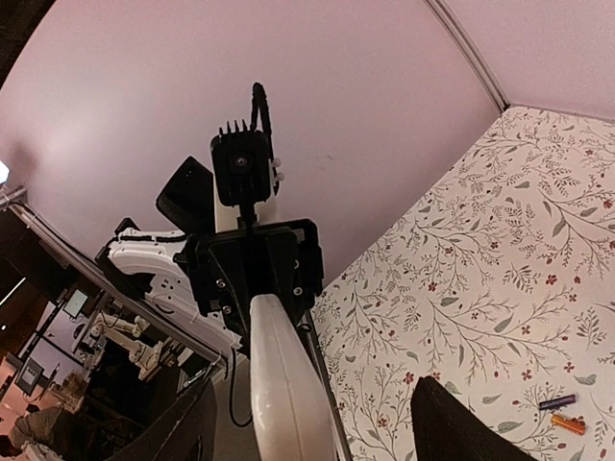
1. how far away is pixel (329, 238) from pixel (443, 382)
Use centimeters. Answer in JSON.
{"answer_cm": 45.3}
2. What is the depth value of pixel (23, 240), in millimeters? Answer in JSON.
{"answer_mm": 659}
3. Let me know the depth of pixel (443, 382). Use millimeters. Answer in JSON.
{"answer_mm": 391}
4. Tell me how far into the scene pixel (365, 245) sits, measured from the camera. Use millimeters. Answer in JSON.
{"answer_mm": 803}
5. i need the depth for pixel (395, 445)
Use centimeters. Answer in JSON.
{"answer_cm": 37.1}
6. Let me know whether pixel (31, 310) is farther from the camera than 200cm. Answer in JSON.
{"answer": true}
